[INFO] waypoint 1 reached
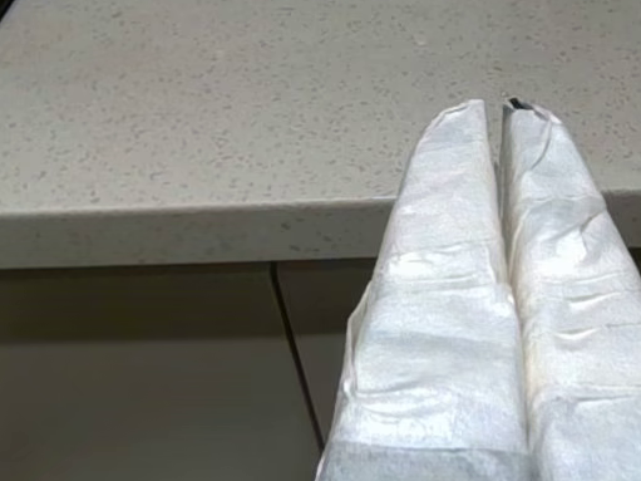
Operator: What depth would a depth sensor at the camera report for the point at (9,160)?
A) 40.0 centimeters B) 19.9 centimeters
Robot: A
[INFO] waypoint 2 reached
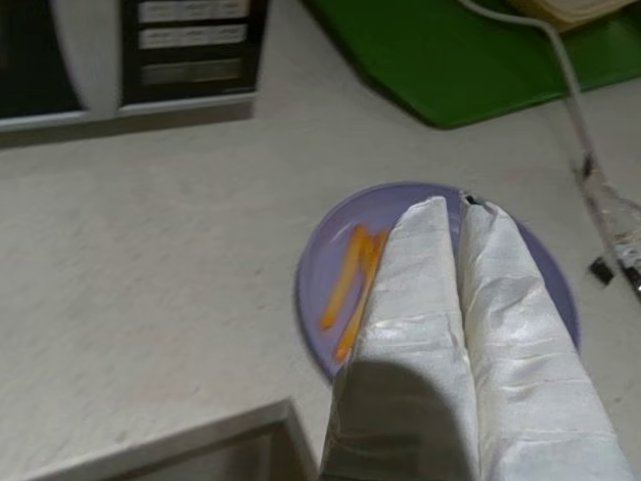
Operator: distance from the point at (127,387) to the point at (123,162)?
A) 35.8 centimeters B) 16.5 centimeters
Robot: B
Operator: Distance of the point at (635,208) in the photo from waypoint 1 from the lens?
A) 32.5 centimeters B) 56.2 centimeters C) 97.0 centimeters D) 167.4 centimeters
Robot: A
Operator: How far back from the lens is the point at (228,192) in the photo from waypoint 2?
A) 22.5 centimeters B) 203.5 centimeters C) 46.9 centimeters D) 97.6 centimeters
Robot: C
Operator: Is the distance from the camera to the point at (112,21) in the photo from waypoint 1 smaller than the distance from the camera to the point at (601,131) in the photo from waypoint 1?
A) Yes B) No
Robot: B
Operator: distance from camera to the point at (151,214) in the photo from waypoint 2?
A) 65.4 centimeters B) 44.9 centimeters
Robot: B
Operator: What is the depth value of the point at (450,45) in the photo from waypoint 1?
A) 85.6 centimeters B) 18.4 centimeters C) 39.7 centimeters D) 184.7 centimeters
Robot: C
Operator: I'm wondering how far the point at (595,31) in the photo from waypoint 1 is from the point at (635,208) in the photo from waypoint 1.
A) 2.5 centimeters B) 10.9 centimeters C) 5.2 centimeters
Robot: B
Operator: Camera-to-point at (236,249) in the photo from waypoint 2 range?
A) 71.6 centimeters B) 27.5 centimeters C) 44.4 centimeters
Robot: C
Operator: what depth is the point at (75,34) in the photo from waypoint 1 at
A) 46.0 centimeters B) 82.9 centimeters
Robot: A
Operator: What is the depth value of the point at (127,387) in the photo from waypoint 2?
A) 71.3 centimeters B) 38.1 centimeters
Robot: B
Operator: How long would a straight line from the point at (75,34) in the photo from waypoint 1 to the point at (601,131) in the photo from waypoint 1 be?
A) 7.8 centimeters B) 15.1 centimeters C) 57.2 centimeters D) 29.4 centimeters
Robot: D
